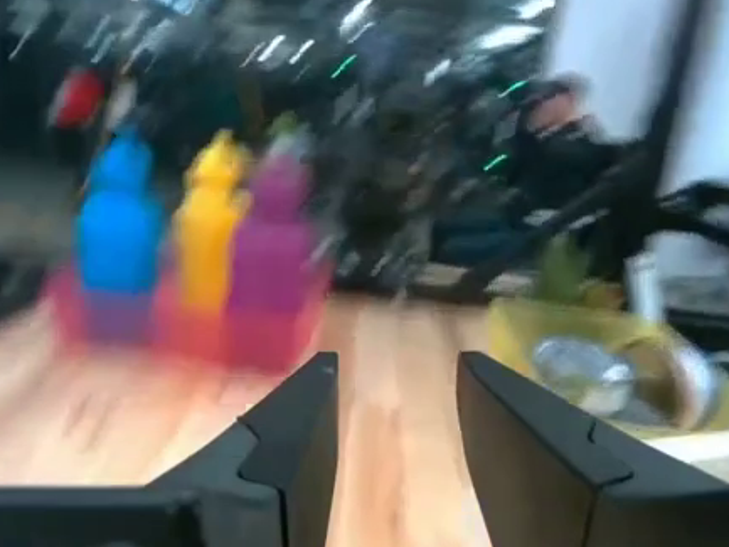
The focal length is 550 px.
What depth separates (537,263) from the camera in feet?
2.13

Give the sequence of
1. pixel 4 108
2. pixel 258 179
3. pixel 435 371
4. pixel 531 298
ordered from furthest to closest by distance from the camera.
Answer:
pixel 4 108, pixel 531 298, pixel 435 371, pixel 258 179

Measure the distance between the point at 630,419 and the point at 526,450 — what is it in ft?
1.40

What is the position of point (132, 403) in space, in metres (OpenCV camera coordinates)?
(-0.183, 0.102, 0.424)

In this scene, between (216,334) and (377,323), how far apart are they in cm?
21.8

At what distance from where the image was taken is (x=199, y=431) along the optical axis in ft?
1.32

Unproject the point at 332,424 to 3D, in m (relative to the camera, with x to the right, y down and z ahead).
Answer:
(-0.005, 0.025, 0.089)

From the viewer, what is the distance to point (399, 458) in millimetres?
407

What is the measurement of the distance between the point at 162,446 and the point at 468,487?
0.22 meters

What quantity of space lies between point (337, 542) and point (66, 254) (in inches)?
15.51

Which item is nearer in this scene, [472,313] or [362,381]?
[362,381]

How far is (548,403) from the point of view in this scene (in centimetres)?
8.1

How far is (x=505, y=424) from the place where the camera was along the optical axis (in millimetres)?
81

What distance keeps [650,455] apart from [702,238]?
89.1 cm

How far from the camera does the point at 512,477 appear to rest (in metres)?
0.08

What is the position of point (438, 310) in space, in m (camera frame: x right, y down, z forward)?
(0.098, 0.050, 0.728)

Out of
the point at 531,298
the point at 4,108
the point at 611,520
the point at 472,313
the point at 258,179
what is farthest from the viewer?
the point at 4,108

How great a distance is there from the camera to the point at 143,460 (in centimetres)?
36.4

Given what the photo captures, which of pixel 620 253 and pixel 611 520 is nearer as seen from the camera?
pixel 611 520

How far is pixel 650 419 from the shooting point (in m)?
0.45

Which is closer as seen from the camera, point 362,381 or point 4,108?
point 362,381

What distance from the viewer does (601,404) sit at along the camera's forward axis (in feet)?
1.42

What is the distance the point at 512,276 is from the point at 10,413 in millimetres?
618
